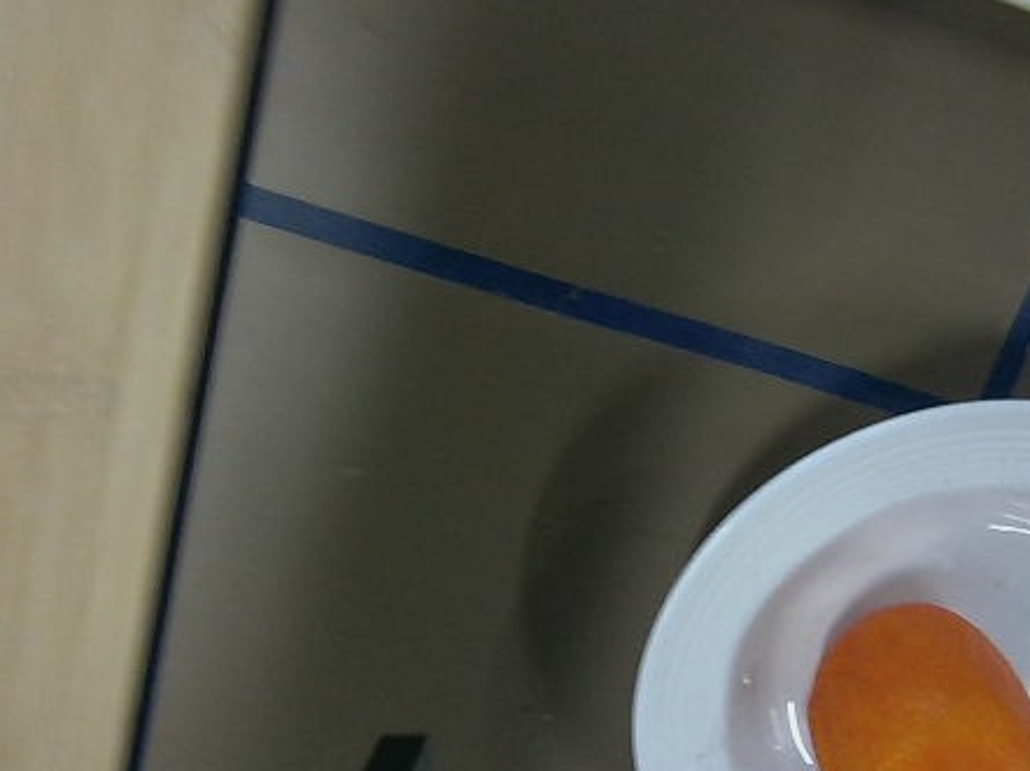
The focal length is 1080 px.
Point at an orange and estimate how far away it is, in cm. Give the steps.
Position in the image: (926, 739)
Opposite edges: (819, 760), (1027, 701)
Size in pixels = sqrt((1027 - 819)^2 + (760 - 701)^2) = 216 px
Real size ≈ 6.6 cm
Distance from the camera = focal length * real size / size in pixels = 1080 * 6.6 / 216 = 33.0 cm
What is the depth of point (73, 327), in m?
0.309
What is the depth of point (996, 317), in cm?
34.1
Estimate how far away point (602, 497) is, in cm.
35.3
